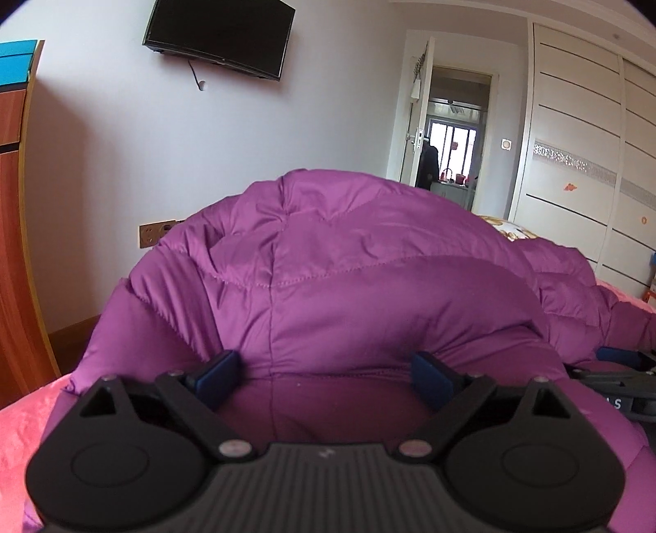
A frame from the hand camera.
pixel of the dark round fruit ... no dark round fruit in this image
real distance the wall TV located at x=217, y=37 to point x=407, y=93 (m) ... 2.03
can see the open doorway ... Y
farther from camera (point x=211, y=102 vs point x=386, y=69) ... point x=386, y=69
